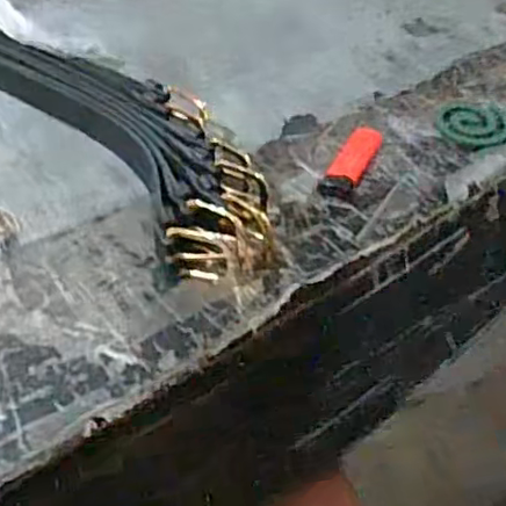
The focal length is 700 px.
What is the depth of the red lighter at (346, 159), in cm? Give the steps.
Edges: (373, 128), (330, 197)
Actual size ≈ 6.2 cm
Size in pixels = √((373 − 330)² + (197 − 128)²) = 81 px
Distance = focal length × actual size ÷ size in pixels = 700 × 6.2 ÷ 81 = 53.6 cm
